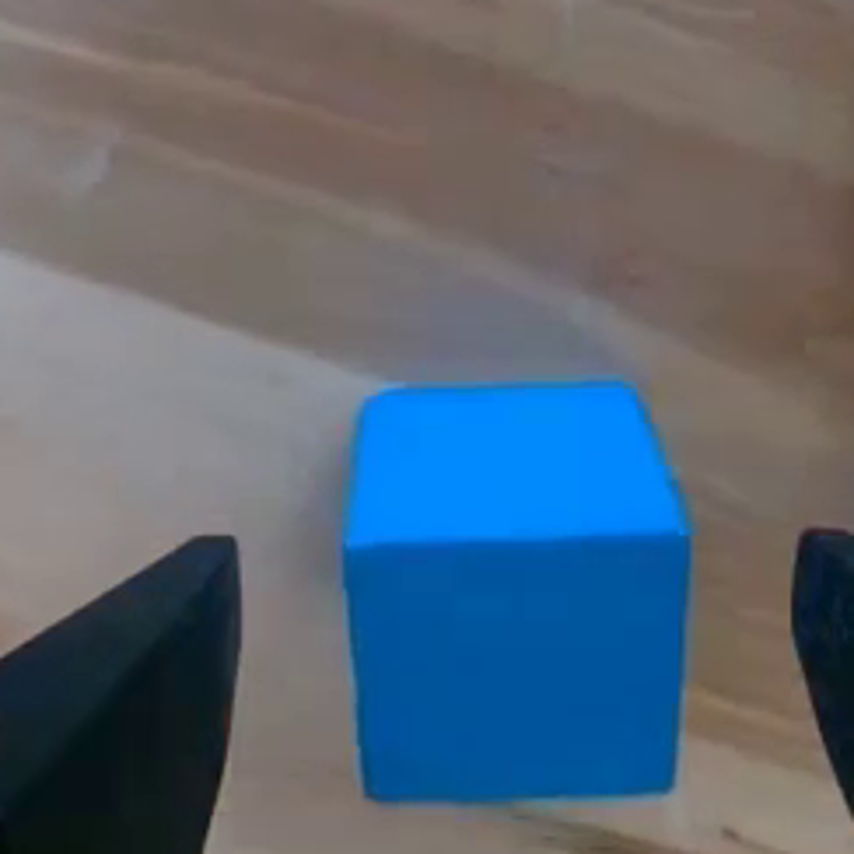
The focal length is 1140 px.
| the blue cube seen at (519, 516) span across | 0.030 m |
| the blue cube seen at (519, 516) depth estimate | 0.100 m |
